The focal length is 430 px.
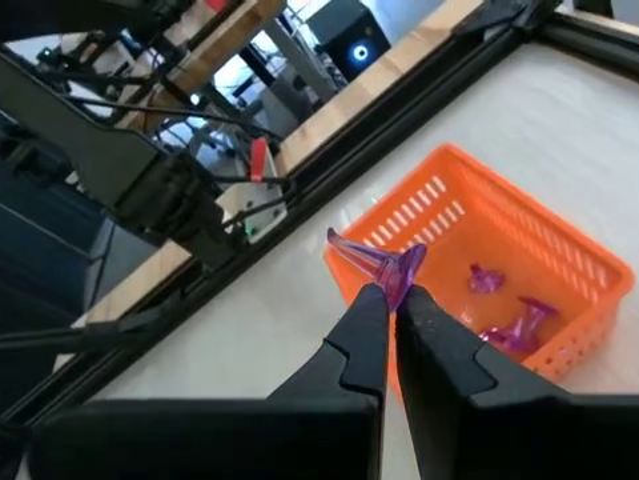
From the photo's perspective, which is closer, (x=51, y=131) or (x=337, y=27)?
(x=51, y=131)

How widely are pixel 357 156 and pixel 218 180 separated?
14.3 centimetres

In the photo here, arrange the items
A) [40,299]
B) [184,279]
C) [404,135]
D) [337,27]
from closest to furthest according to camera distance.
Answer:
1. [404,135]
2. [184,279]
3. [337,27]
4. [40,299]

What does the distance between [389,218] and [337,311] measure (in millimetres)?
94

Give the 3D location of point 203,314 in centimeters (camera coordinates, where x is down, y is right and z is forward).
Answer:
(7.8, -12.2, 47.3)

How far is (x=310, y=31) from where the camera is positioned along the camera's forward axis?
1721mm

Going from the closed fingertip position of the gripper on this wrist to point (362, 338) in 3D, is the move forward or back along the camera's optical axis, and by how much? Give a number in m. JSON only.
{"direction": "back", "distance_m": 0.031}

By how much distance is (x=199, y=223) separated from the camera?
1.411 ft

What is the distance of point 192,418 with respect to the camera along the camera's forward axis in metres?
0.04

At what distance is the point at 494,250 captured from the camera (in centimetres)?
27.4

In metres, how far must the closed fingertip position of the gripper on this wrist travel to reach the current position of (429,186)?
0.20

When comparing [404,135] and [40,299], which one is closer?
[404,135]

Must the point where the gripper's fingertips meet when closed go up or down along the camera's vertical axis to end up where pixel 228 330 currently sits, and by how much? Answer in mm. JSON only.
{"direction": "down", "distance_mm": 68}

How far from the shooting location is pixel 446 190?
292mm

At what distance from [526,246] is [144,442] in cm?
26.0

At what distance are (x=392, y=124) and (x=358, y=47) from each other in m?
1.39

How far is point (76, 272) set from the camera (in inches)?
132.28

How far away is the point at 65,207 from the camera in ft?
11.74

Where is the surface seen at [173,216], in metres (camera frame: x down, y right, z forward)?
(-0.022, -0.134, 0.416)

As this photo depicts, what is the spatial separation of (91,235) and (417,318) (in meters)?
3.99

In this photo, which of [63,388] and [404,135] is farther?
[63,388]

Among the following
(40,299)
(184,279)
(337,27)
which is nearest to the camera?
(184,279)

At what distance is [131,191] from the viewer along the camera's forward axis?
15.22 inches

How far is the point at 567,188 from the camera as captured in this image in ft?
0.89

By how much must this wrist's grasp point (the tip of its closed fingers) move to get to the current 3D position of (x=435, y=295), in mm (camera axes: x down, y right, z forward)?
(19, 58, 179)

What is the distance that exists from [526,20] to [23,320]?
3.32 meters

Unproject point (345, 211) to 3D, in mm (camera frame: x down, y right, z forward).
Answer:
(-27, 25, 412)
